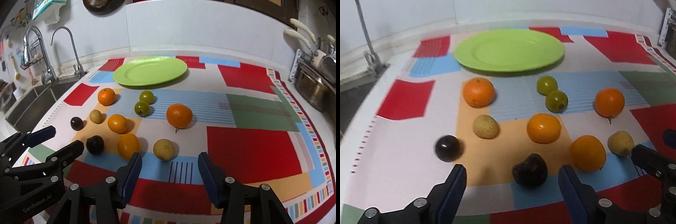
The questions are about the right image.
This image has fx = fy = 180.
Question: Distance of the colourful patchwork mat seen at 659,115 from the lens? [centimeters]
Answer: 21.6

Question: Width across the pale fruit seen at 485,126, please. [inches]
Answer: 1.1

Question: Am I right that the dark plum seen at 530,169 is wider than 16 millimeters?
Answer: Yes.

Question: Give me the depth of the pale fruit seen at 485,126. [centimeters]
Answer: 18.5

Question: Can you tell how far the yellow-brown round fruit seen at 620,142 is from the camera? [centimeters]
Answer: 16.1

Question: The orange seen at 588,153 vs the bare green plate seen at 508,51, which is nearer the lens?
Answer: orange

